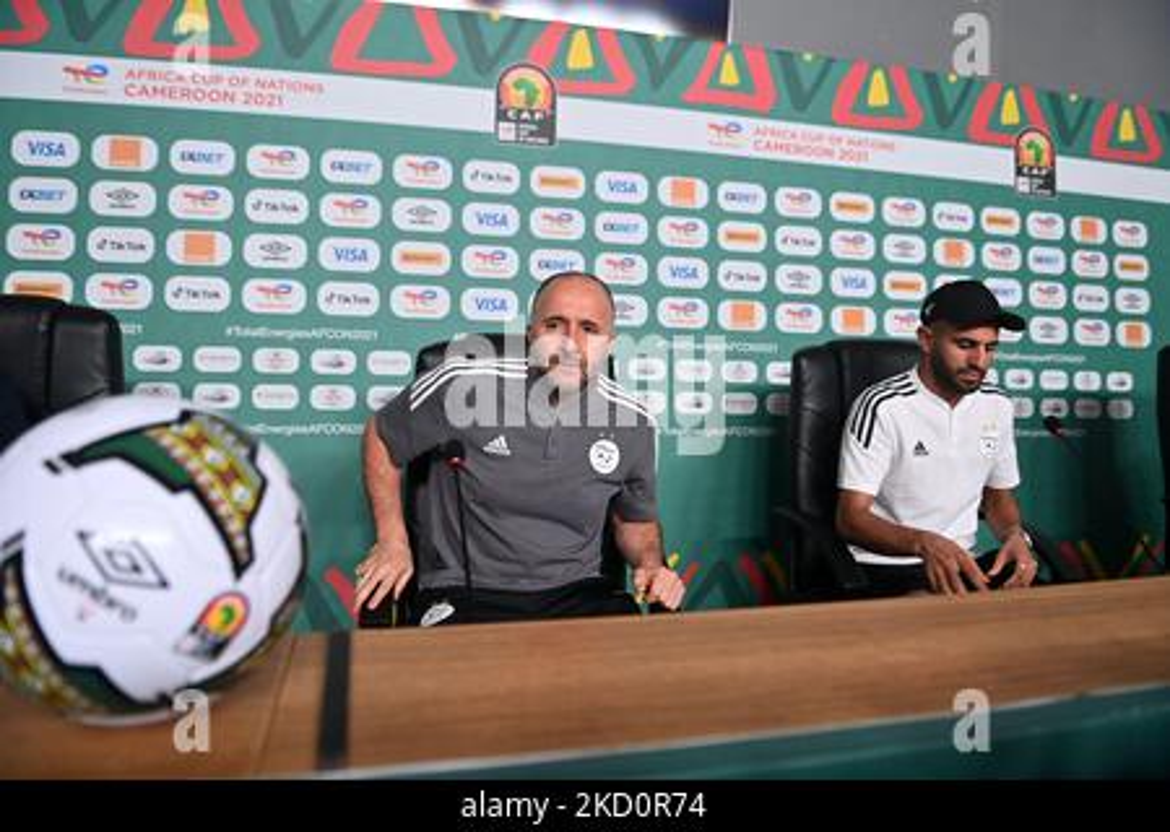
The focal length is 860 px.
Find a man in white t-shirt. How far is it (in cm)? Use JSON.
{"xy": [937, 461], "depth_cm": 203.1}
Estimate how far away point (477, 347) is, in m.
1.841
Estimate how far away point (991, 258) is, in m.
2.857
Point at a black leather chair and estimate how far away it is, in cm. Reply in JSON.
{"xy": [430, 461], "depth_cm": 178.2}
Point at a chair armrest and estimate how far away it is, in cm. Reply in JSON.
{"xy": [828, 549], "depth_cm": 178.9}
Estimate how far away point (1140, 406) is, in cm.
302.6
